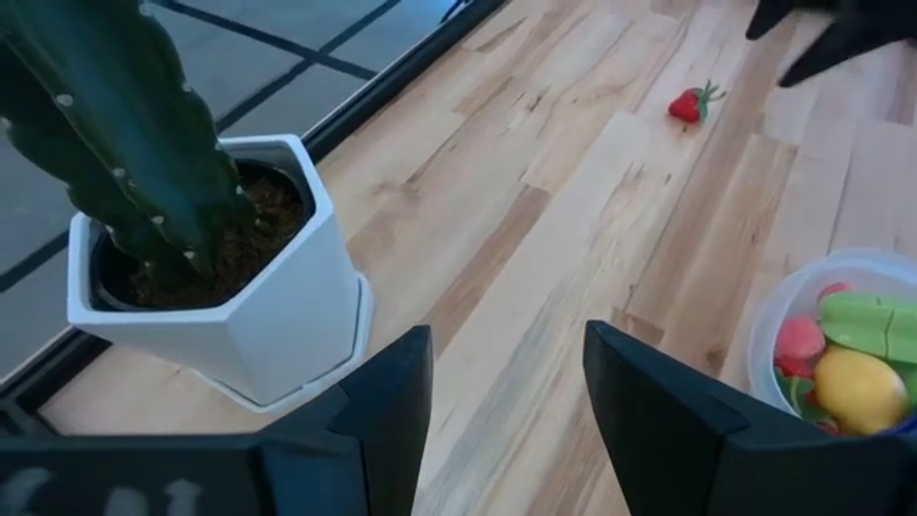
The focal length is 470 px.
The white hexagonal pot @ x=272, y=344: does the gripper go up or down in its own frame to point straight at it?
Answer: down
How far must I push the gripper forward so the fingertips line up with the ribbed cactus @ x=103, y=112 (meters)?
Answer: 0.075 m
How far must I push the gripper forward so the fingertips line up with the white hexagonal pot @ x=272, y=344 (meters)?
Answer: 0.123 m
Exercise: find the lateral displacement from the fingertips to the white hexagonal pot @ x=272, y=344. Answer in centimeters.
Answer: 11.3 cm to the left
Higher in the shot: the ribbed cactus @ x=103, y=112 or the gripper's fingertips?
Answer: the ribbed cactus @ x=103, y=112
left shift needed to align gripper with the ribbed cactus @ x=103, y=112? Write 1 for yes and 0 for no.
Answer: 1
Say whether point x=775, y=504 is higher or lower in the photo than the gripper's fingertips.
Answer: lower
